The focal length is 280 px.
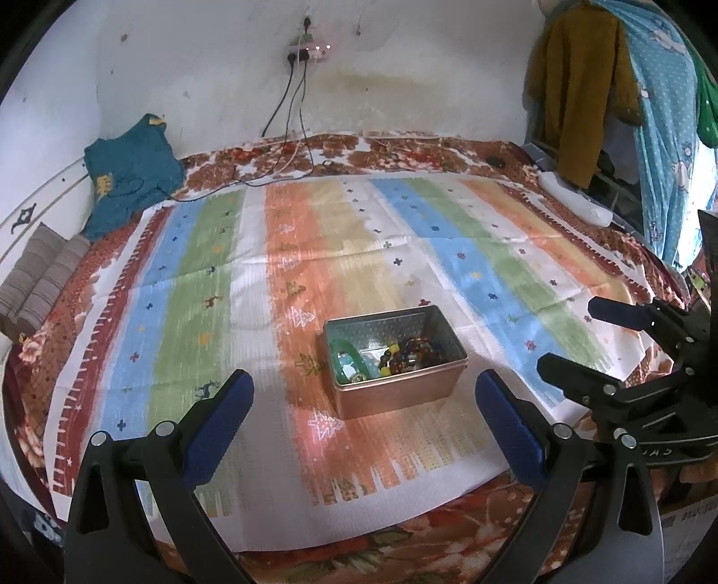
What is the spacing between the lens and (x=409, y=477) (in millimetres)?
225

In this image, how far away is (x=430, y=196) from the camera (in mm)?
757

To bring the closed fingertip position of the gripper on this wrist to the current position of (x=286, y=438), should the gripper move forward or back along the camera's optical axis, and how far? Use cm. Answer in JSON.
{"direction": "forward", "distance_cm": 11.9}

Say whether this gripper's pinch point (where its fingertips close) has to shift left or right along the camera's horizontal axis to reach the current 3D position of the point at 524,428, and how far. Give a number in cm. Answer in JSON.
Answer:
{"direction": "right", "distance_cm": 5.1}

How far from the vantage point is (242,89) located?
78.9 cm

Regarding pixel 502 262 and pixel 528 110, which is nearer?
pixel 502 262

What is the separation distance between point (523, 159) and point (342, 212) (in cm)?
103.3

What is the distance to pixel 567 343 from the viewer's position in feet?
1.211

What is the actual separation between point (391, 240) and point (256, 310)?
0.995ft

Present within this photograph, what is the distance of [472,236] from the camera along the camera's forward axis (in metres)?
0.601

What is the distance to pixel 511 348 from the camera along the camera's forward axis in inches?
14.27

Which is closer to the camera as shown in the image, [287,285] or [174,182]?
[287,285]

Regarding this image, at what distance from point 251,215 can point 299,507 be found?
607 mm

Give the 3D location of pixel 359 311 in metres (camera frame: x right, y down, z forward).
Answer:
(-0.007, 0.023, 0.414)

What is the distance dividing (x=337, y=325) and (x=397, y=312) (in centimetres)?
7.3

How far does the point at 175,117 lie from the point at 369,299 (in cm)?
114.1

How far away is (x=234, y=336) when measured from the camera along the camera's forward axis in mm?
348

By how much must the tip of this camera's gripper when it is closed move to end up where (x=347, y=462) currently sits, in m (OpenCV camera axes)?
(-0.016, 0.131, 0.108)

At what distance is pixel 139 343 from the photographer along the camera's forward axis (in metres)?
0.318

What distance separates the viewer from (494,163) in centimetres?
104.3

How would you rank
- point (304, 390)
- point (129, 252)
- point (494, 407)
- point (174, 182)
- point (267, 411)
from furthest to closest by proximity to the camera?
point (174, 182) → point (129, 252) → point (304, 390) → point (267, 411) → point (494, 407)

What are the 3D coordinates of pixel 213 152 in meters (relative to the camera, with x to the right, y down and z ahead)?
(-0.614, -0.583, 0.891)

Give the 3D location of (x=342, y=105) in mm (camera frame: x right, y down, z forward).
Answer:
(-90, -795, 949)

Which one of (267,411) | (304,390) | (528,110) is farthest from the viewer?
(528,110)

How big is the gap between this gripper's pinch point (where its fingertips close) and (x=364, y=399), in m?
0.147

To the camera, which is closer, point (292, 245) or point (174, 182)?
point (292, 245)

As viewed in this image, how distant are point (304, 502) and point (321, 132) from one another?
1200 mm
